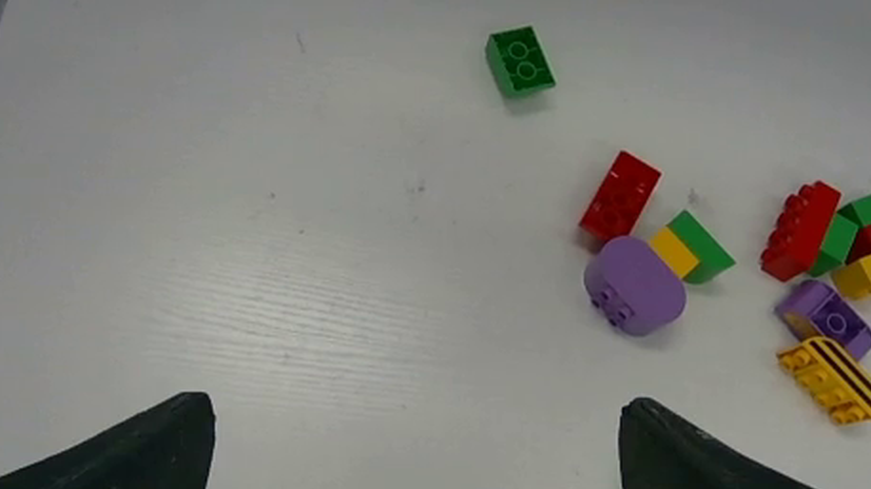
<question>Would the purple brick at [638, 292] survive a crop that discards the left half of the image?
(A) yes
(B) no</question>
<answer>A</answer>
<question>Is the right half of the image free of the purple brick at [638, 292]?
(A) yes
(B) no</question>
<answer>B</answer>
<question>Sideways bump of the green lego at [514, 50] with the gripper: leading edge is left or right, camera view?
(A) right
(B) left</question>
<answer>A</answer>
